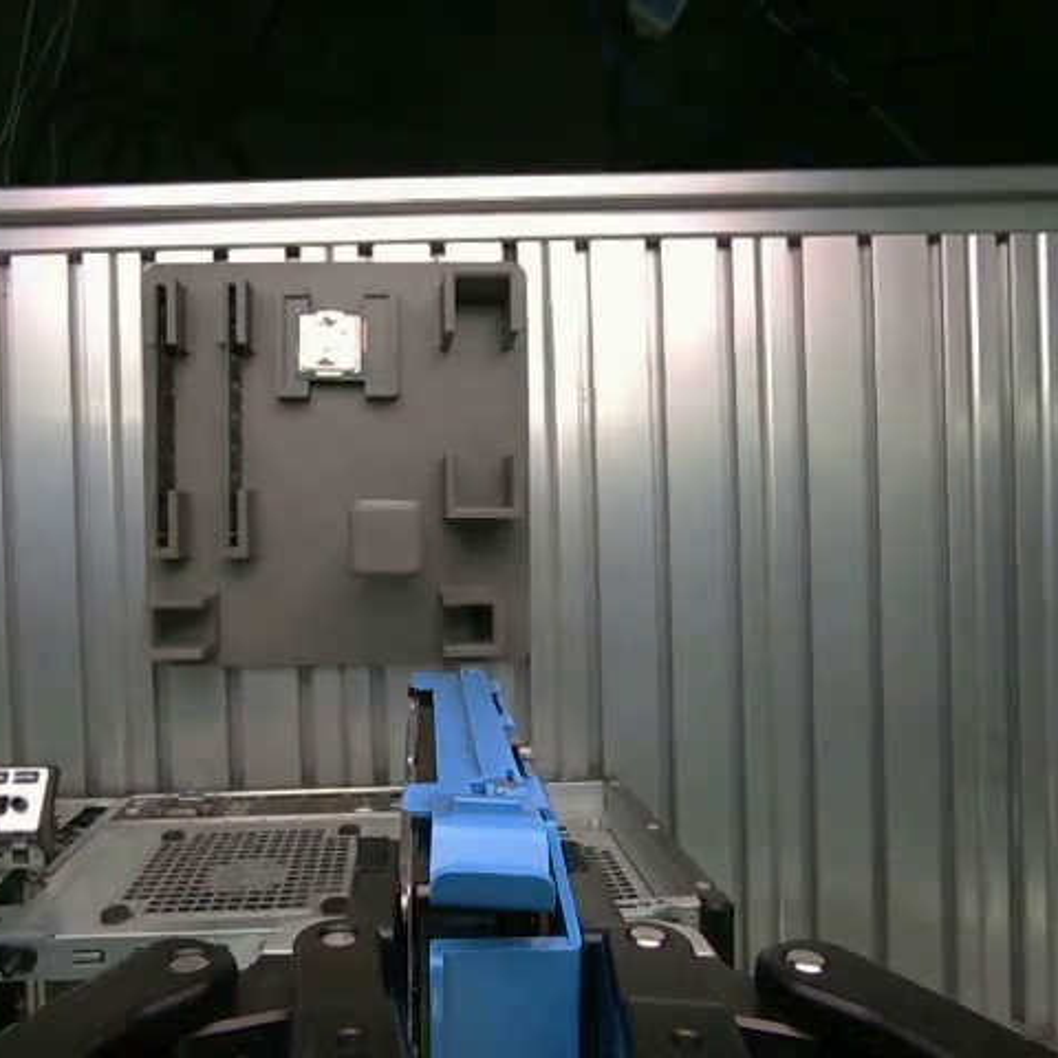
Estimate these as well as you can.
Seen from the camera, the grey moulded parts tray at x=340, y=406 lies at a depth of 47.0 centimeters.
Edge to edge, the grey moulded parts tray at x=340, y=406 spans 19.6 centimeters.
